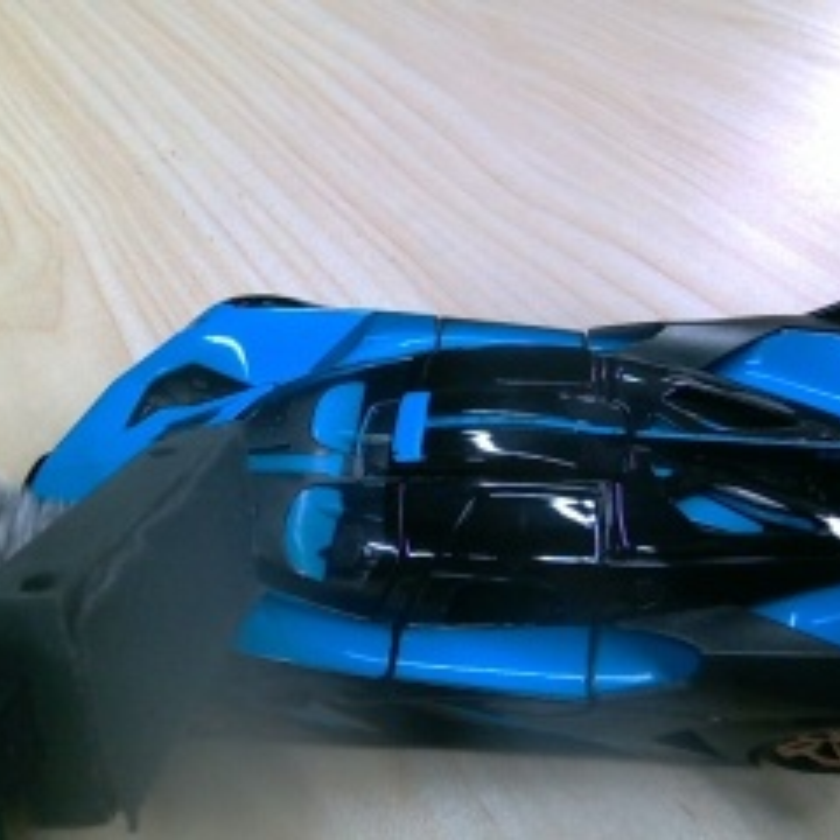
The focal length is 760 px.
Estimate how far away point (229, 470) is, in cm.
8.3
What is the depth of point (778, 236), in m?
0.183
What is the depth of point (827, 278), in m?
0.174
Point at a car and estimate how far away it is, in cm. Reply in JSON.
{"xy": [572, 533], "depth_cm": 9.4}
